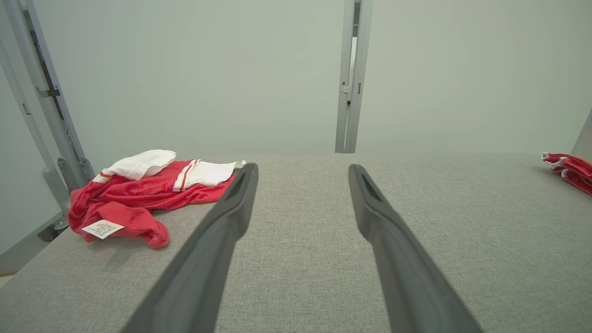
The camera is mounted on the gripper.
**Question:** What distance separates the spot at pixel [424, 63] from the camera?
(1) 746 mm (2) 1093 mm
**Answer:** (1) 746 mm

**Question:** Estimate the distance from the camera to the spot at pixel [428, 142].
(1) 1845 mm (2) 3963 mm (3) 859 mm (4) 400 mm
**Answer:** (3) 859 mm

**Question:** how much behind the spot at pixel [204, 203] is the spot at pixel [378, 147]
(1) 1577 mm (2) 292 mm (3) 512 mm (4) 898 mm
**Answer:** (3) 512 mm

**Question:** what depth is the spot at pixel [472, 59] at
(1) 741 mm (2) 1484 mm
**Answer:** (1) 741 mm

